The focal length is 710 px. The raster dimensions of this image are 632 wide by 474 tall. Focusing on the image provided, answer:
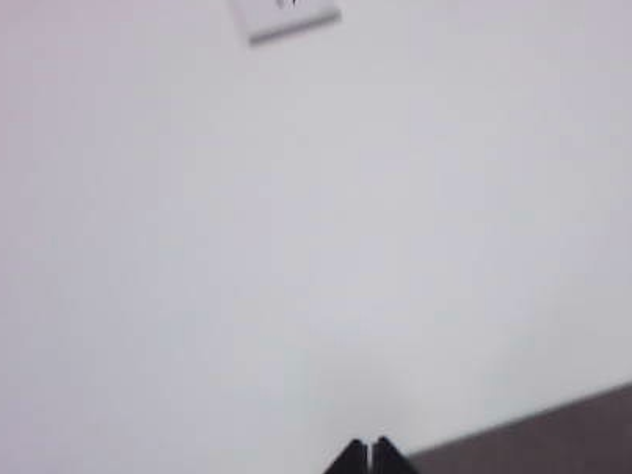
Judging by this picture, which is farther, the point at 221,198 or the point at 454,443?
the point at 454,443

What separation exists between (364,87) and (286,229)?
0.157 meters

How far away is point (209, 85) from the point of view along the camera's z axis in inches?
26.59

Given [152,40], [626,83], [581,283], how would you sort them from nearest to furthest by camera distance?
[152,40] < [626,83] < [581,283]

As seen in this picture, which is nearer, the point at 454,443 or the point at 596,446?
the point at 596,446

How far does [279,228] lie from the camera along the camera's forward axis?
71.1 centimetres

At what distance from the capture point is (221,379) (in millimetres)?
742

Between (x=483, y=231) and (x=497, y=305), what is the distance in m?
0.086

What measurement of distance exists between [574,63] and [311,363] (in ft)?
1.324

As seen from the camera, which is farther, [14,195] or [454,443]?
[454,443]

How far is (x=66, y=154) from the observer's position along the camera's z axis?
0.677 m

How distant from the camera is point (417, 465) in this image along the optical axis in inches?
30.23

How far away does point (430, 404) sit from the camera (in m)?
0.775

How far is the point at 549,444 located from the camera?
73.0 cm

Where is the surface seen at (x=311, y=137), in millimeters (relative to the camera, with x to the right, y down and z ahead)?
(-4, -95, 694)

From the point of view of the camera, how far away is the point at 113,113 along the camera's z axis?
2.207 ft

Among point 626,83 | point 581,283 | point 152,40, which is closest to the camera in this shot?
point 152,40

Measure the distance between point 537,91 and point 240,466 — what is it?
0.500m

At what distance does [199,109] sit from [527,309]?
39.8cm

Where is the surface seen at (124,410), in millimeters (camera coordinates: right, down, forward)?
(-196, 178, 739)

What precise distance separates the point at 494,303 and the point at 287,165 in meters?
0.266

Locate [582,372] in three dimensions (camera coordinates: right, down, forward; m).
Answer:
(0.305, 0.155, 0.787)

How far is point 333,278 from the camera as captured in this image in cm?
72.8
